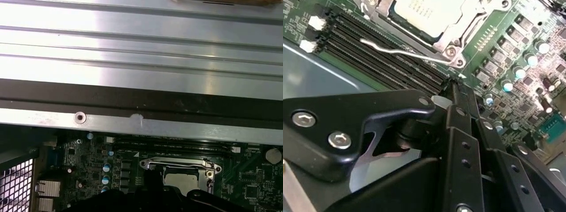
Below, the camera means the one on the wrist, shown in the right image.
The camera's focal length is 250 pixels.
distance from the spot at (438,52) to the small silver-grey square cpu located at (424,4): 3.8 centimeters
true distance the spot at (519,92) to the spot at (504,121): 3.3 centimeters
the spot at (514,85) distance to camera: 21.5 centimeters
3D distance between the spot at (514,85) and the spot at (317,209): 18.9 centimeters
